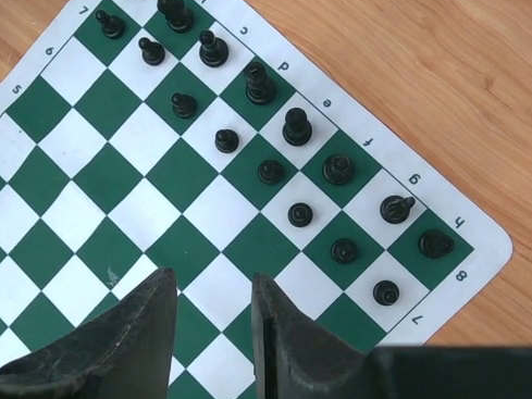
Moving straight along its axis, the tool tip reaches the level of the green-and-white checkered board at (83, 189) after 146 mm.
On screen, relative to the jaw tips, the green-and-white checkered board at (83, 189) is higher.
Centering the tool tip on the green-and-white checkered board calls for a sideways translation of 98 mm to the left.
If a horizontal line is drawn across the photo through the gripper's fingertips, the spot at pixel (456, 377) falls below it.
